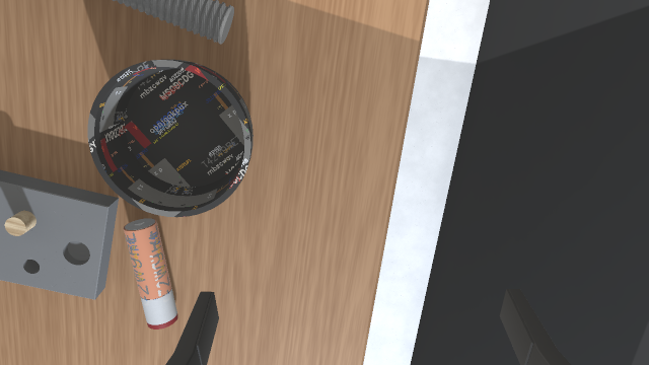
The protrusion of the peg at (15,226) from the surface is 1.0 cm.
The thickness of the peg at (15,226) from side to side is 1.1 cm.
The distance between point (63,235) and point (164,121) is 8.8 cm.
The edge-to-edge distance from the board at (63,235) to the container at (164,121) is 2.4 cm.
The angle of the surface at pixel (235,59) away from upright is 90 degrees.
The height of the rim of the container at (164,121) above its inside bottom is 3.1 cm.
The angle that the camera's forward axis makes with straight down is 18 degrees.
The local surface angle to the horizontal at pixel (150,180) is 81 degrees.
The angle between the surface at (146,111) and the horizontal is 0 degrees.
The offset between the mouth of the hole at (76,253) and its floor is 0.6 cm.
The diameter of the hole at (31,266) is 0.9 cm.
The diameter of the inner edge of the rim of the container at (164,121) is 7.1 cm.
